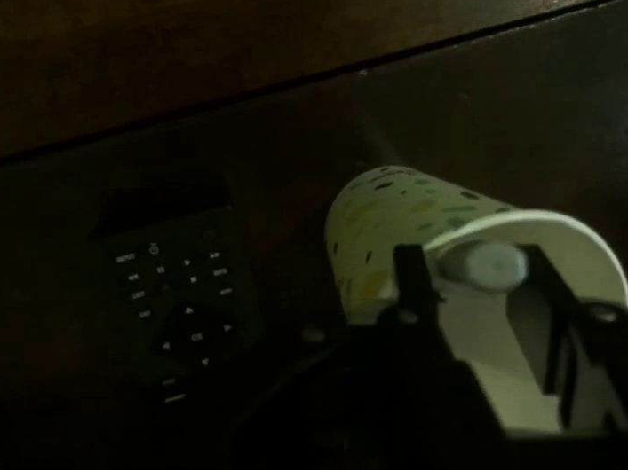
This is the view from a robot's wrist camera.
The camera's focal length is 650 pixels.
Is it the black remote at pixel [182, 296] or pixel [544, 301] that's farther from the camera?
black remote at pixel [182, 296]
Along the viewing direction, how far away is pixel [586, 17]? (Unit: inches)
11.0
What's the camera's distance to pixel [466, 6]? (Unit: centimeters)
26.8
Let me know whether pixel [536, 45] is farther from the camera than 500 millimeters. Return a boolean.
False
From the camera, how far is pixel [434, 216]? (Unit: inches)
7.8
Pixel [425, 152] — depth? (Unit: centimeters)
28.8
